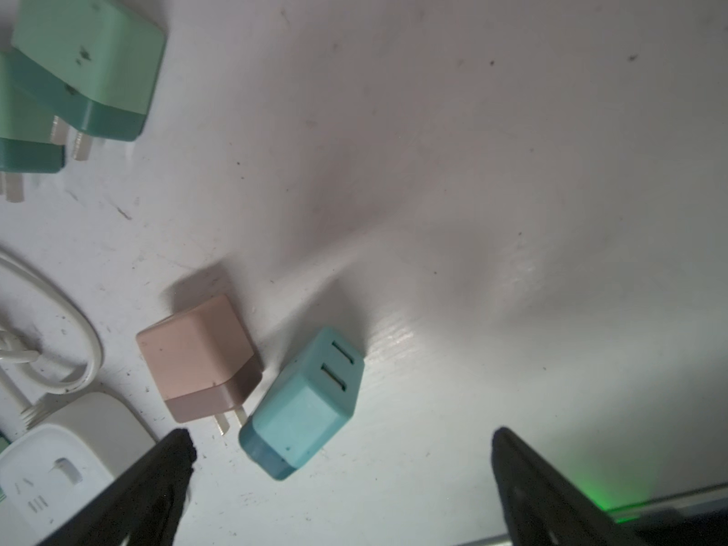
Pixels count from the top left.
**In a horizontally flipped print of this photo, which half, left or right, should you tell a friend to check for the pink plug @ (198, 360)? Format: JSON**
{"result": "right"}

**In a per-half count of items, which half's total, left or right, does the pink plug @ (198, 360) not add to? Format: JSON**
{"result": "right"}

